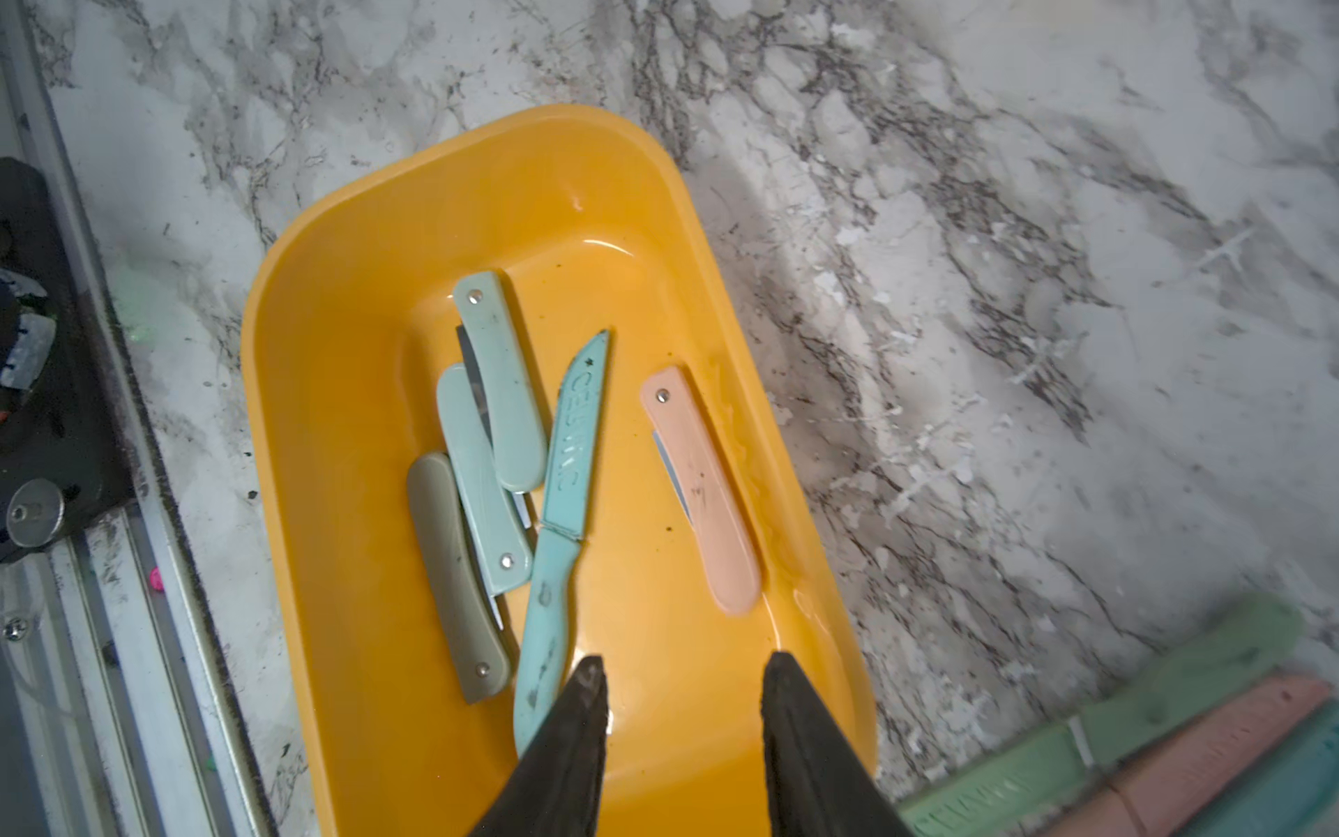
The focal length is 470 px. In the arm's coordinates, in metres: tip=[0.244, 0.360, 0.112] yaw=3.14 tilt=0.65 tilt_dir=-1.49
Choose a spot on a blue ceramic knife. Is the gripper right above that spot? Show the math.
Blue ceramic knife: pixel (541, 667)
Going straight down, the gripper lands at: (691, 594)
Gap right in the image ~ -0.060 m
Gap up in the image ~ -0.026 m
Image right, in the arm's axes = (cos(yaw), sin(yaw)) = (cos(3.14), sin(3.14)) = (-1.000, 0.002)
Image up, in the arm's axes = (-sin(yaw), cos(yaw)) = (-0.002, -1.000)
Move = gap right * image right + gap up * image up = -0.060 * (-1.000, 0.002) + (-0.026) * (-0.002, -1.000) = (0.060, 0.026) m
New position = tip + move = (0.244, 0.360) + (0.060, 0.026) = (0.304, 0.386) m
Length of the move = sqrt(0.060**2 + 0.026**2) = 0.065 m
Lined up (within 0.02 m)? 0.065 >= 0.02, so no
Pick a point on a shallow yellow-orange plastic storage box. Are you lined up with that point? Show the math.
Shallow yellow-orange plastic storage box: pixel (551, 199)
Going straight down, the gripper lands at: (691, 594)
Gap right in the image ~ -0.059 m
Gap up in the image ~ 0.155 m
Image right, in the arm's axes = (cos(yaw), sin(yaw)) = (cos(3.14), sin(3.14)) = (-1.000, 0.002)
Image up, in the arm's axes = (-sin(yaw), cos(yaw)) = (-0.002, -1.000)
Move = gap right * image right + gap up * image up = -0.059 * (-1.000, 0.002) + 0.155 * (-0.002, -1.000) = (0.059, -0.155) m
New position = tip + move = (0.244, 0.360) + (0.059, -0.155) = (0.303, 0.205) m
Length of the move = sqrt(0.059**2 + (-0.155)**2) = 0.166 m
Lined up (within 0.02 m)? 0.166 >= 0.02, so no
